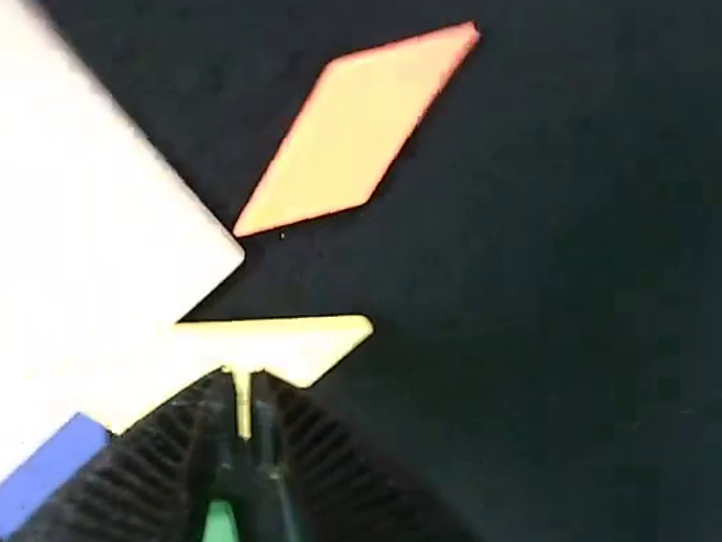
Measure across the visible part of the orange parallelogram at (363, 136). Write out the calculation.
Physical size ≈ 2.8 cm
Edge pixels: (307, 97), (394, 158)
Size in pixels = √((394 - 307)² + (158 - 97)²) = 106 px
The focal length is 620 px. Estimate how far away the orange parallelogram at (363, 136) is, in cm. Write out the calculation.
Depth = focal length · physical size / size in pixels = 620 · 2.8 / 106 = 16.4 cm
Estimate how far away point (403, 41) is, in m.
0.157
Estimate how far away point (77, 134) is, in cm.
15.5
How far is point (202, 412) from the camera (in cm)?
11.5
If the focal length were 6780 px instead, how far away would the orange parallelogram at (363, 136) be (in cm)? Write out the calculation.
Depth = focal length · physical size / size in pixels = 6780 · 2.8 / 106 = 179.1 cm
